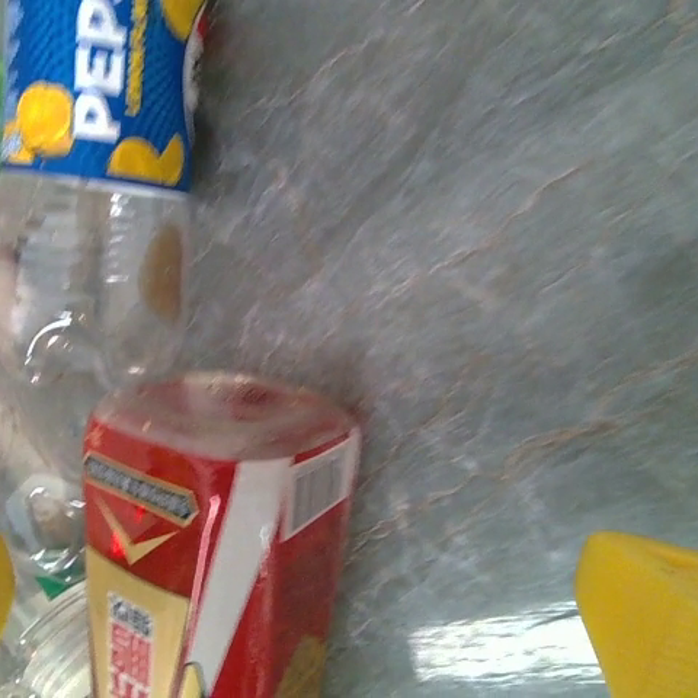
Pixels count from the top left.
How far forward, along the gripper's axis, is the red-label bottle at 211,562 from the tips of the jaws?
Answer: 1.0in
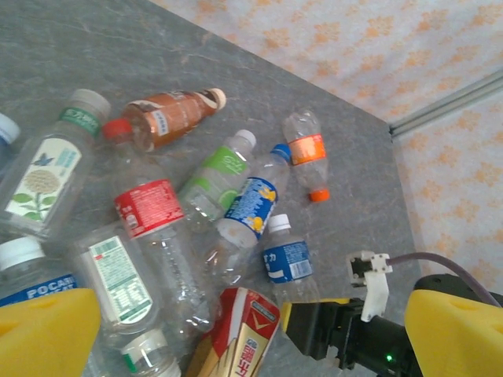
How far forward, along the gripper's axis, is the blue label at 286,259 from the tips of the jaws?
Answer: 9.8in
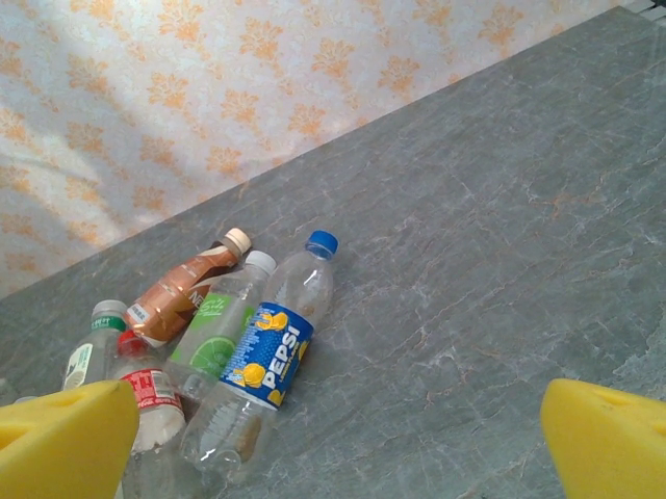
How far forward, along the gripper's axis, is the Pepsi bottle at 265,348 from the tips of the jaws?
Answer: 7.9in
